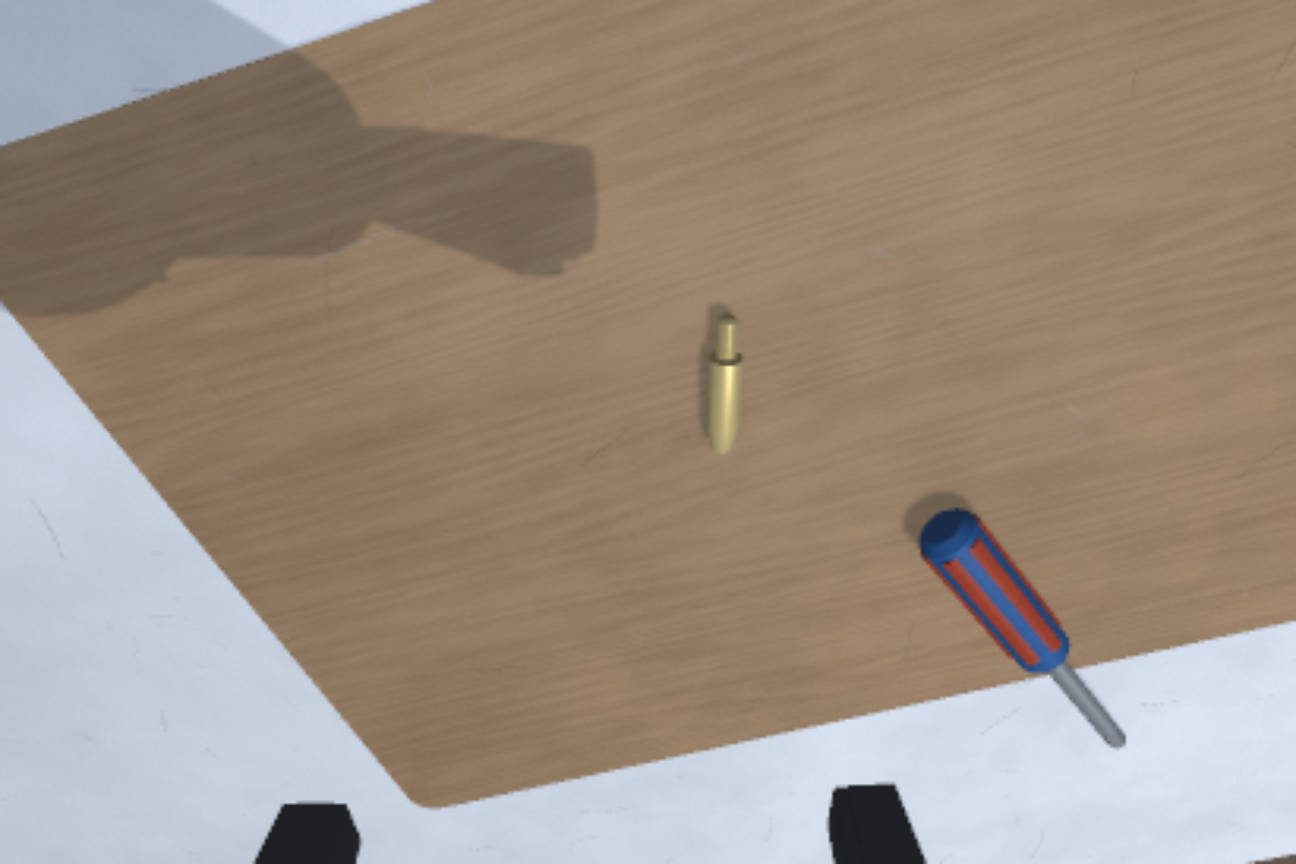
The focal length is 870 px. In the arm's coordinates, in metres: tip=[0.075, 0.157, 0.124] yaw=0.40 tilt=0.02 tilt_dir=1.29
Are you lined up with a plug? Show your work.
Plug: pixel (723, 386)
Going straight down, the gripper lands at: (610, 385)
Error right in the picture ≈ 0.029 m
Error up in the picture ≈ 0.004 m
Picture right, in the arm's axes = (cos(yaw), sin(yaw)) = (cos(0.40), sin(0.40)) = (0.921, 0.389)
Picture up, in the arm's axes = (-sin(yaw), cos(yaw)) = (-0.389, 0.921)
Move = error right * picture right + error up * picture up = 0.029 * (0.921, 0.389) + 0.004 * (-0.389, 0.921) = (0.025, 0.015) m
Goal = tip + move = (0.075, 0.157) + (0.025, 0.015) = (0.100, 0.172) m
Length of the move = sqrt(0.025^2 + 0.015^2) = 0.029 m
Lined up (within 0.02 m)? 0.029 >= 0.02, so no
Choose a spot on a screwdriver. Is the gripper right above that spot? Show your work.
Screwdriver: pixel (1007, 607)
Going straight down, the gripper lands at: (610, 385)
Error right in the picture ≈ 0.116 m
Error up in the picture ≈ -0.067 m
Picture right, in the arm's axes = (cos(yaw), sin(yaw)) = (cos(0.40), sin(0.40)) = (0.921, 0.389)
Picture up, in the arm's axes = (-sin(yaw), cos(yaw)) = (-0.389, 0.921)
Move = error right * picture right + error up * picture up = 0.116 * (0.921, 0.389) + (-0.067) * (-0.389, 0.921) = (0.133, -0.017) m
Goal = tip + move = (0.075, 0.157) + (0.133, -0.017) = (0.208, 0.140) m
Length of the move = sqrt(0.133^2 + (-0.017)^2) = 0.134 m
Lined up (within 0.02 m)? 0.134 >= 0.02, so no
